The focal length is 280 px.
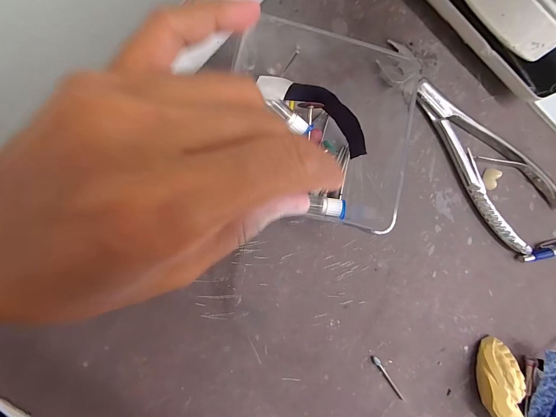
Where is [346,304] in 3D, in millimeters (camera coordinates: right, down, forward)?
(51, 71, 205)

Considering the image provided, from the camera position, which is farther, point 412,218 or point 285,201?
point 412,218

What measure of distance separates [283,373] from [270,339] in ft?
0.09

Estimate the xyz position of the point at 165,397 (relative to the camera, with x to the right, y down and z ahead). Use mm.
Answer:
(-75, 126, 184)

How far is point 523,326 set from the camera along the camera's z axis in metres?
0.23

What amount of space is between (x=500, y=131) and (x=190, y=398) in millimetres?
311

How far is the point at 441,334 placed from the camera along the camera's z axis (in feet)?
0.71

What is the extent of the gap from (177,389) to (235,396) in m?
0.04

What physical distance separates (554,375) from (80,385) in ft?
1.13

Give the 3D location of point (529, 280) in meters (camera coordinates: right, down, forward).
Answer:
(0.210, 0.061, 0.230)

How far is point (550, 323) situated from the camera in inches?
9.32

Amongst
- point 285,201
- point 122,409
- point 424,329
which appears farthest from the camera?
point 424,329

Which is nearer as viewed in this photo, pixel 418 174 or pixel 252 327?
pixel 252 327

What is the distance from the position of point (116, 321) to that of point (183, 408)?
0.243 feet

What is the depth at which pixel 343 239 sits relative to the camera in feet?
0.67

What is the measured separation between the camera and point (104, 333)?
0.584 feet

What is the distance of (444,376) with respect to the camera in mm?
218

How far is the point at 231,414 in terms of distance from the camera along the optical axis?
0.19 metres

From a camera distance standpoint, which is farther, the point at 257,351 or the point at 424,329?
the point at 424,329

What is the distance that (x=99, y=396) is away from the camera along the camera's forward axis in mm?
176

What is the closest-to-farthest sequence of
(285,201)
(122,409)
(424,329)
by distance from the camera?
(285,201)
(122,409)
(424,329)

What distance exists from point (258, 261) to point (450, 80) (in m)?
0.21

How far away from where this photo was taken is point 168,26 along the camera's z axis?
95mm
